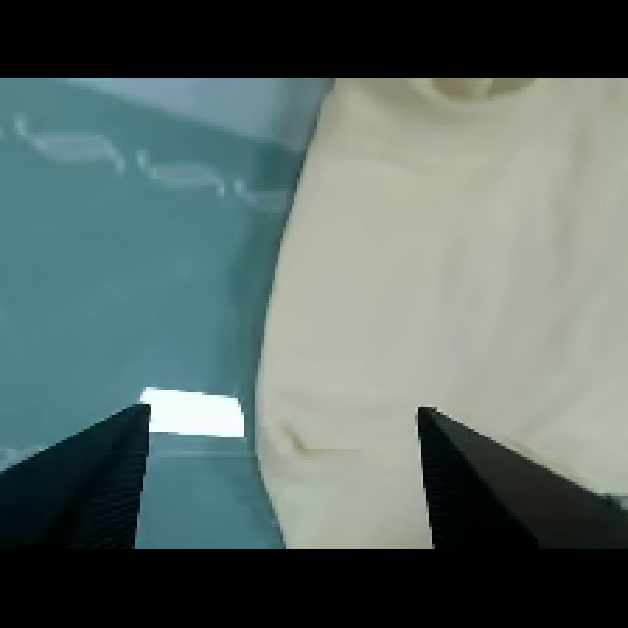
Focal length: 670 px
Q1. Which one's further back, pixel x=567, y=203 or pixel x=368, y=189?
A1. pixel x=567, y=203

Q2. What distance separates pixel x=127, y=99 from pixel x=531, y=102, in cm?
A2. 16.5

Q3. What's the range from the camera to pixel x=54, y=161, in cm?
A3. 19.7

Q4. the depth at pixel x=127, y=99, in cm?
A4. 19.8

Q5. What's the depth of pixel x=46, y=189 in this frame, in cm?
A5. 20.0

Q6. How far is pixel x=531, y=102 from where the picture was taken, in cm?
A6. 27.2

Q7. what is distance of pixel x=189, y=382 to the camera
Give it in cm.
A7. 26.0

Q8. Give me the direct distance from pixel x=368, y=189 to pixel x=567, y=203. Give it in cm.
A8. 11.3

